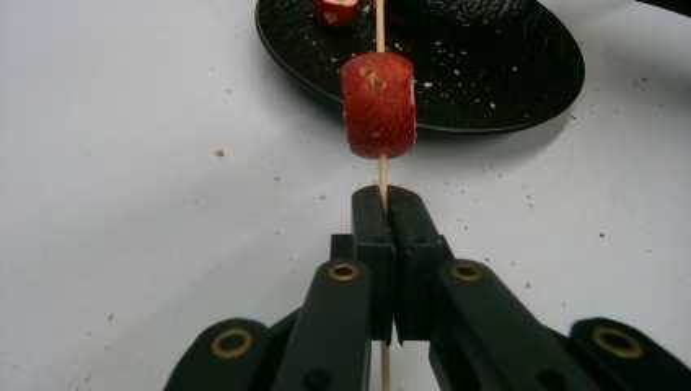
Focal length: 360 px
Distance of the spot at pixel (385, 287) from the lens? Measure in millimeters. roughly 79 millimeters
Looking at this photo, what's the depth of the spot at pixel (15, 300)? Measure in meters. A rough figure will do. roughly 0.13 meters
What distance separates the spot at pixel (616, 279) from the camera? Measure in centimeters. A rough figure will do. roughly 16 centimeters
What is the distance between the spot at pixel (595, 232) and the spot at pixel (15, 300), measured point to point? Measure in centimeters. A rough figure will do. roughly 24 centimeters
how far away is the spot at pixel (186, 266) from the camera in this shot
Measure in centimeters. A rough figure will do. roughly 14 centimeters
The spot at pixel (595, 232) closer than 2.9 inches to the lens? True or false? false
